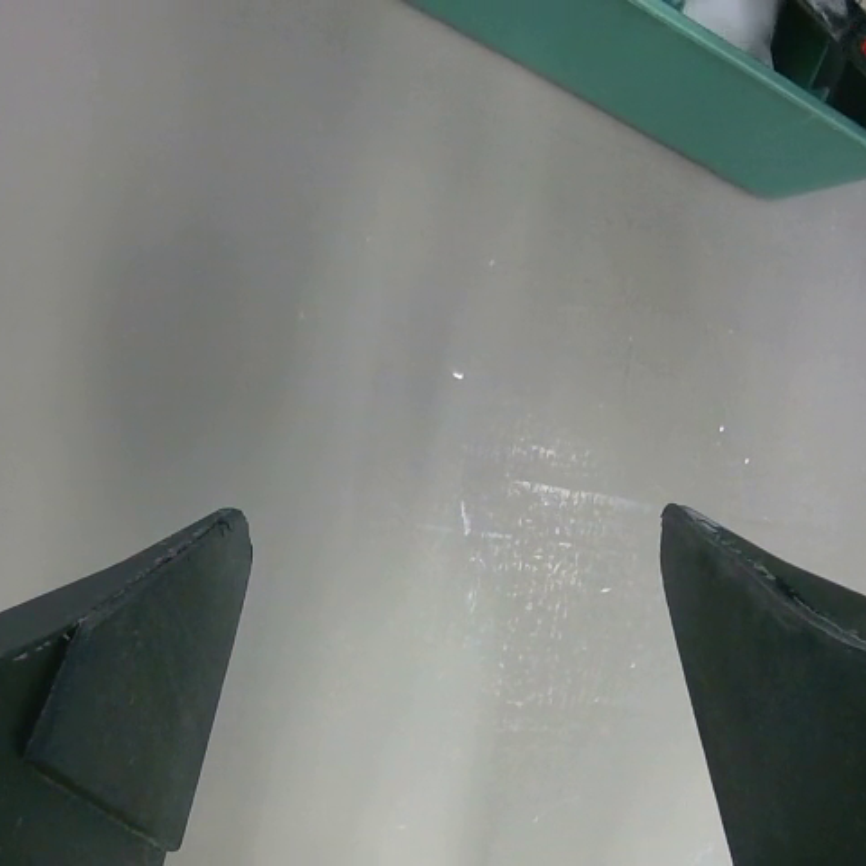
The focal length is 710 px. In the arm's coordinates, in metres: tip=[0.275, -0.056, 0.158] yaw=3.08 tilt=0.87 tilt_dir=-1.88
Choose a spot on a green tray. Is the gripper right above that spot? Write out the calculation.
Green tray: at (641, 62)
Spot straight below the gripper: (360, 469)
Offset right in the image ≈ 0.090 m
Offset up in the image ≈ 0.145 m
Image right, in the arm's axes = (cos(yaw), sin(yaw)) = (cos(3.08), sin(3.08)) = (-0.998, 0.062)
Image up, in the arm's axes = (-sin(yaw), cos(yaw)) = (-0.062, -0.998)
Move = offset right · image right + offset up · image up = 0.090 · (-0.998, 0.062) + 0.145 · (-0.062, -0.998) = (-0.099, -0.139) m
Goal = tip + move = (0.275, -0.056) + (-0.099, -0.139) = (0.176, -0.195) m
Length of the move = √((-0.099)² + (-0.139)²) = 0.171 m
Lined up (within 0.02 m)? 0.171 ≥ 0.02, so no
